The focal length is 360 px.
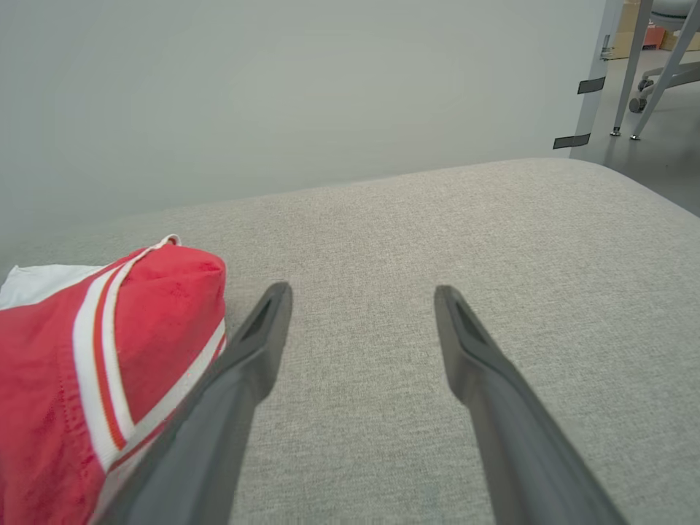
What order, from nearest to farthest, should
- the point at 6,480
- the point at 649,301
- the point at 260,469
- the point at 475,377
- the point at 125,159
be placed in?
the point at 475,377 < the point at 6,480 < the point at 260,469 < the point at 649,301 < the point at 125,159

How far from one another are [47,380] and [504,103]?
26.21 inches

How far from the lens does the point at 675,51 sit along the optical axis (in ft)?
3.847

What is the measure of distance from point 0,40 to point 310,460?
2.373 feet

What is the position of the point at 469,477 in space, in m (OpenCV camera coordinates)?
(0.053, 0.095, 0.156)

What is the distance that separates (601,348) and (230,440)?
0.214 metres

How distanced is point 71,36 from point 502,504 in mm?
712

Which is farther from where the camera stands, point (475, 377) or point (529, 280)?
point (529, 280)

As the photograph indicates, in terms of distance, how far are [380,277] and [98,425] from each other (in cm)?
18.4

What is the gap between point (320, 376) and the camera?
0.200 meters

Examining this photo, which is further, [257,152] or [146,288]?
[257,152]

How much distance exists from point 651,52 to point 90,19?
3.156 meters

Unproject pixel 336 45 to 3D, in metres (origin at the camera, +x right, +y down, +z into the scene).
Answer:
(-0.020, -0.323, 0.524)

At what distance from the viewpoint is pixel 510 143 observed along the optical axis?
631 mm

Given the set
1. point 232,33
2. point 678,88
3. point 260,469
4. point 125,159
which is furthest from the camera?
point 678,88

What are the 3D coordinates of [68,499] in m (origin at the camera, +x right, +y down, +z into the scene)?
(-0.097, 0.081, 0.118)

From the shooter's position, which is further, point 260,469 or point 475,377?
point 260,469

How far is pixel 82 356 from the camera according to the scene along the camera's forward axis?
139 mm

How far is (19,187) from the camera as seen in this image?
63.0cm

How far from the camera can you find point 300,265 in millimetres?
284

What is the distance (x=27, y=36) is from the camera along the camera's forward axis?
0.490 meters

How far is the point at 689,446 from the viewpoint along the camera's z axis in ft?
0.514

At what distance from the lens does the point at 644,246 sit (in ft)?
0.885
